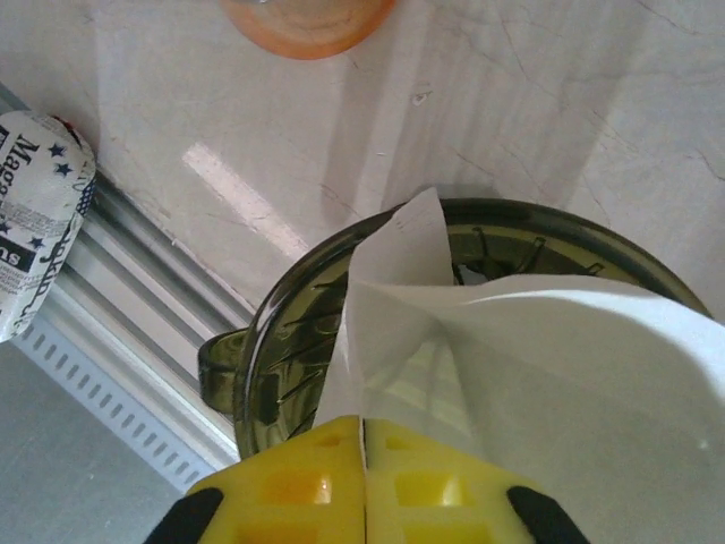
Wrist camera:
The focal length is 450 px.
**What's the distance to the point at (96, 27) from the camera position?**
0.258 m

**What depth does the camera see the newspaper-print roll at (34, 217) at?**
0.260 m

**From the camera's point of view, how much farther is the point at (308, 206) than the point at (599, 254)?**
0.183 m

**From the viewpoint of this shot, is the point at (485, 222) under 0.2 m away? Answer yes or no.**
yes

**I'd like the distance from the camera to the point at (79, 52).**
0.264 m

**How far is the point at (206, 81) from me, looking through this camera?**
0.255 m

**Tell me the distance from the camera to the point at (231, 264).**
0.285 m

